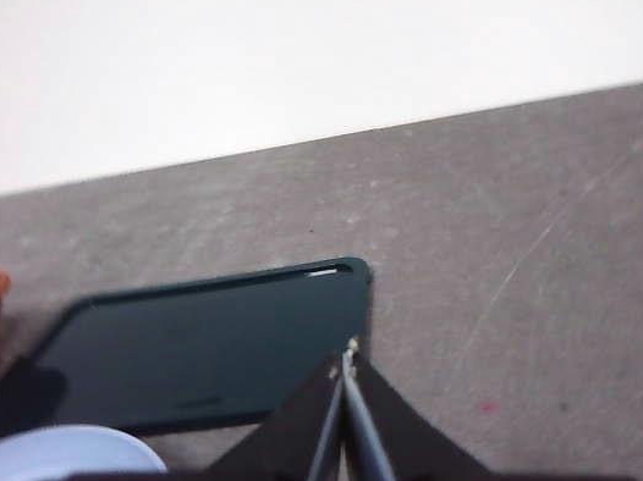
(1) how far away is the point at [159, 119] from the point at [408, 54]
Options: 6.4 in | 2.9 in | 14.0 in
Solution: 14.0 in
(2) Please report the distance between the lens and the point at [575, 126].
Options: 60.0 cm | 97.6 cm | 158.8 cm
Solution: 60.0 cm
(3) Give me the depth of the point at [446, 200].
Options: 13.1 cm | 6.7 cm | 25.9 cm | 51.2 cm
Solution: 51.2 cm
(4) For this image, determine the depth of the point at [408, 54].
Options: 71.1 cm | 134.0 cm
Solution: 71.1 cm
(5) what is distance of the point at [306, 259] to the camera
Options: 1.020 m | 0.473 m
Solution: 0.473 m
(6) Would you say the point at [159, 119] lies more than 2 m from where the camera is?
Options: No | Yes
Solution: No
